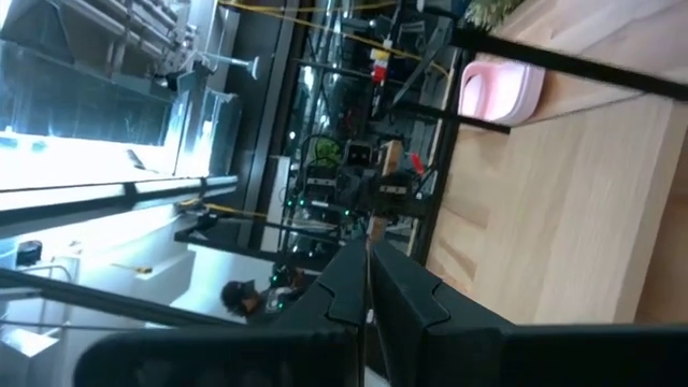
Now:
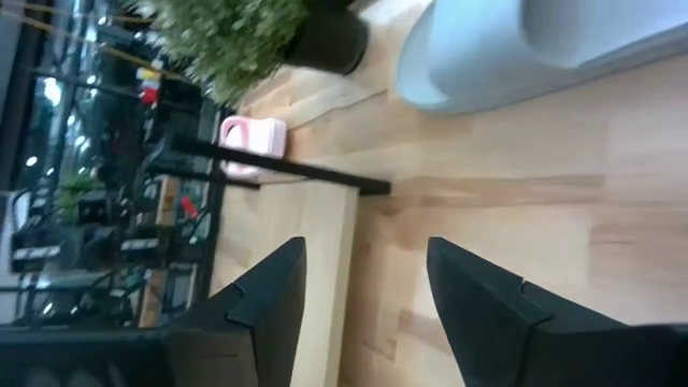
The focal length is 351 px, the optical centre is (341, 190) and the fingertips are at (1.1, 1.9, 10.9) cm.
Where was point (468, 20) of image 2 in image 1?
out of view
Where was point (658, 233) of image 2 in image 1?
out of view
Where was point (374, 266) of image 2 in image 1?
out of view
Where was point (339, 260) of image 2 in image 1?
[646, 201]
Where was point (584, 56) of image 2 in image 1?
out of view
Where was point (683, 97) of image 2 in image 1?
out of view
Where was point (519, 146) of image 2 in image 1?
out of view
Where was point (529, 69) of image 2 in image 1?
out of view
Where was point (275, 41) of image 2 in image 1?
out of view
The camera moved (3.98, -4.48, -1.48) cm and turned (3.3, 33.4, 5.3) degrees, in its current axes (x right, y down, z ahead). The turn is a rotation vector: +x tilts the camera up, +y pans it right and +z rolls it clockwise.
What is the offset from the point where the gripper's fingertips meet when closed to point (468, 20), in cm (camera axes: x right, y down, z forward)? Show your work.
Same point in image 1: out of view, so can't triangulate
Depth by eye ≈ 18.2 cm
Right of the camera = (x − centre x) × depth ÷ focal length = (468 − 341) × 18.2 ÷ 351 = 6.6 cm
Down from the camera = (y − centre y) × depth ÷ focal length = (20 − 190) × 18.2 ÷ 351 = -8.8 cm
From the fingertips = (right, down, depth) − fingertips = (6.6, -8.8, 18.2) − (1.1, 1.9, 10.9) = (5.5, -10.7, 7.3) cm
If I closed now, would that point be between the fingertips? no
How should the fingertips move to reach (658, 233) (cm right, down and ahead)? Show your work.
Same point in image 1: out of view, so can't triangulate
Depth by eye ≈ 15.8 cm
Right of the camera ≈ 14.5 cm
Down from the camera ≈ 2.0 cm
From the fingertips = (right, down, depth) − fingertips = (14.5, 2.0, 15.8) − (1.1, 1.9, 10.9) = (13.4, 0.1, 4.9) cm
If I closed now, would that point be between the fingertips? no
